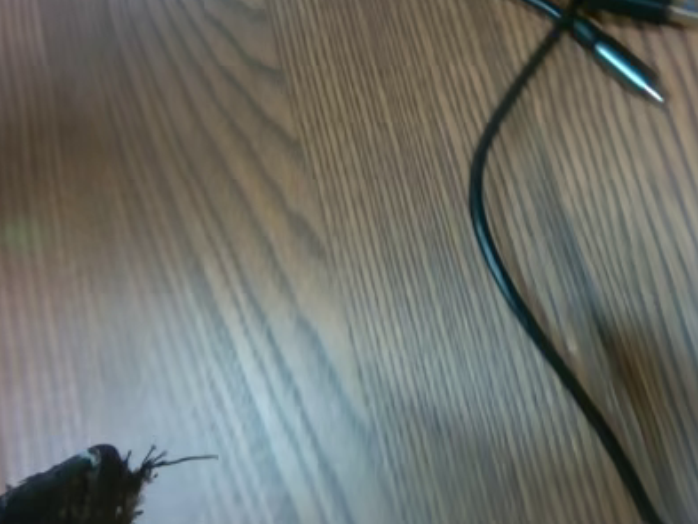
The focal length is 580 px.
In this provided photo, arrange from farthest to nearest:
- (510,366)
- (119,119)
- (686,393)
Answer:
(119,119)
(510,366)
(686,393)

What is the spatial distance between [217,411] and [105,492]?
154mm

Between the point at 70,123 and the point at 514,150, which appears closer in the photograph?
the point at 514,150

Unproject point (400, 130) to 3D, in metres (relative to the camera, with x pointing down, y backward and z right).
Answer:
(-0.052, -0.227, 0.021)

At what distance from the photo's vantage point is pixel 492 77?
8.39 inches

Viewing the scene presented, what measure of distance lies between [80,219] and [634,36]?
25.5cm

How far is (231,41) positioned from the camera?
0.27 m

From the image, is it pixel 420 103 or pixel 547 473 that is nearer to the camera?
pixel 547 473

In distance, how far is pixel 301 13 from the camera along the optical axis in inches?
10.03

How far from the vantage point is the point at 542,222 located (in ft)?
0.65

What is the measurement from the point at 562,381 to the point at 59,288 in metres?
0.23

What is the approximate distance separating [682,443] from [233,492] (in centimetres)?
16.9

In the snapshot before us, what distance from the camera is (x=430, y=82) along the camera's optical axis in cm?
22.4

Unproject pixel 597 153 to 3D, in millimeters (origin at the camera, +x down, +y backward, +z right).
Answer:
(-38, -193, 87)

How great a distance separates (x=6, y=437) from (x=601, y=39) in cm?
31.3

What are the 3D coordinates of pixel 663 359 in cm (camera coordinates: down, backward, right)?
(3.2, -17.5, 10.2)

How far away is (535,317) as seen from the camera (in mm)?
195

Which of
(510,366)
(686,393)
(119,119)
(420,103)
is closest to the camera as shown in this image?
(686,393)

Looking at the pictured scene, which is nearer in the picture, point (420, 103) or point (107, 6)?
point (420, 103)

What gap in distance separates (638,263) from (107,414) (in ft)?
0.76

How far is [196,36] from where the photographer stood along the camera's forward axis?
278 millimetres

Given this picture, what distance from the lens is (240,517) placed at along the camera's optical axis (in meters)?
0.23

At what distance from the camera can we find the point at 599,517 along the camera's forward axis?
0.582ft
